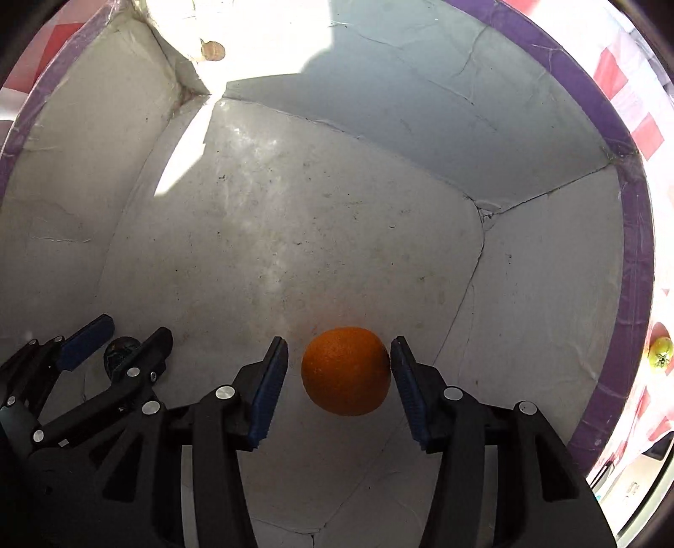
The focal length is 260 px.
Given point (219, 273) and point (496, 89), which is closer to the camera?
point (496, 89)

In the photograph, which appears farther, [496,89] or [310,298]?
[310,298]

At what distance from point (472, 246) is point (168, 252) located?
184mm

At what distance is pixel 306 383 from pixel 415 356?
0.215 feet

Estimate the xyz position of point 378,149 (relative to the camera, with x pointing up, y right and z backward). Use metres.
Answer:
(0.077, 0.023, -0.139)

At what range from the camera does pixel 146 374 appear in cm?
9.2

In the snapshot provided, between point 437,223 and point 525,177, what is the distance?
0.059 m

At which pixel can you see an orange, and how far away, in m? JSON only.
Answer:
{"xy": [346, 371], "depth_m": 0.103}

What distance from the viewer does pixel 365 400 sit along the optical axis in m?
0.106

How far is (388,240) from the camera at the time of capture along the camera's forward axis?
0.140 m

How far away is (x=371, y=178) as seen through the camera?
0.139 m

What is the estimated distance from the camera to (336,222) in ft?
0.455

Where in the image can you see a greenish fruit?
(660,358)

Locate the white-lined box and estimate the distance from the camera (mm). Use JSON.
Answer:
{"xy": [526, 295], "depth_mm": 91}

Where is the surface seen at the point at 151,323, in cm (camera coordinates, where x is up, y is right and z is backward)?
(-2.8, -11.9, -13.3)

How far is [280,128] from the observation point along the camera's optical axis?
0.137 meters

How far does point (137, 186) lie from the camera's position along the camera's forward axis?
0.434 ft

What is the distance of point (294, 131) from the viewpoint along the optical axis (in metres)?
0.138

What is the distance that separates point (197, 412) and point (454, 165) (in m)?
0.159
